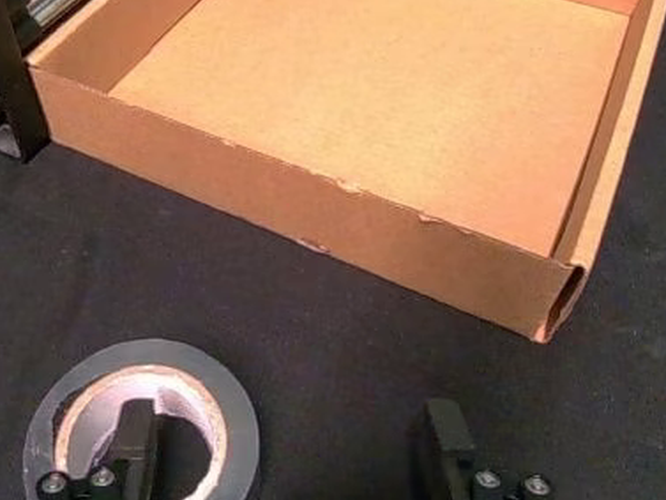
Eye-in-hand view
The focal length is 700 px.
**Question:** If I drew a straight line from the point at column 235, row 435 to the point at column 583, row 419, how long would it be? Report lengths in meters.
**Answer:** 0.101 metres

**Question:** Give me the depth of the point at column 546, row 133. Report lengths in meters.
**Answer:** 0.284 metres

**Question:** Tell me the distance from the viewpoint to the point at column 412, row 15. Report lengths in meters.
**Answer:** 0.331 metres

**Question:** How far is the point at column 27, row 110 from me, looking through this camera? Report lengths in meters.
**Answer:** 0.247 metres

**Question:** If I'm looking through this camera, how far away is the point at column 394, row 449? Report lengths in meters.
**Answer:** 0.200 metres

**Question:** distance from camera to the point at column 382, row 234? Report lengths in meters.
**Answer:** 0.219 metres

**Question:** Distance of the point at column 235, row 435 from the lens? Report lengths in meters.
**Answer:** 0.188 metres

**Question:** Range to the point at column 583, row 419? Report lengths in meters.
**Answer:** 0.210 metres

